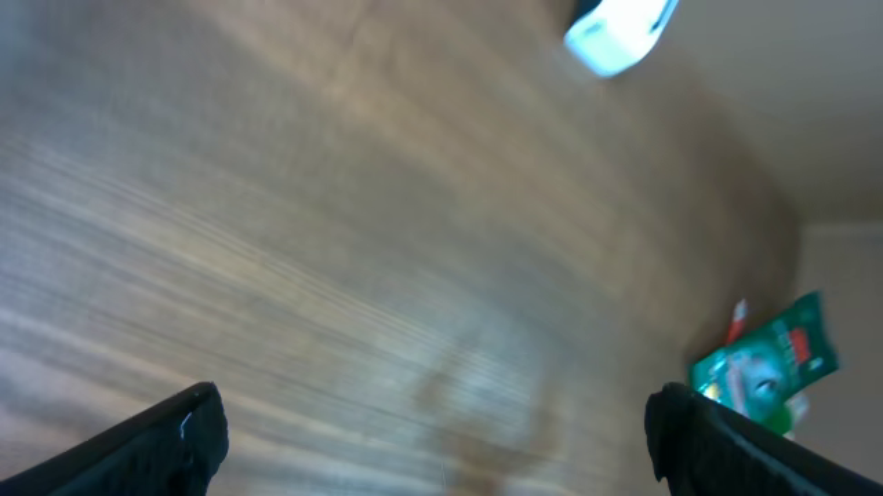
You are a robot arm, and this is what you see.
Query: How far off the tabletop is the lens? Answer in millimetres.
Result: 330 mm
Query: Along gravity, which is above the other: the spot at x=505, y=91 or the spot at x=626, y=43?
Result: the spot at x=626, y=43
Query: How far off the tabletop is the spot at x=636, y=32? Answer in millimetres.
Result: 62 mm
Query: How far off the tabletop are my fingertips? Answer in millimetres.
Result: 250 mm
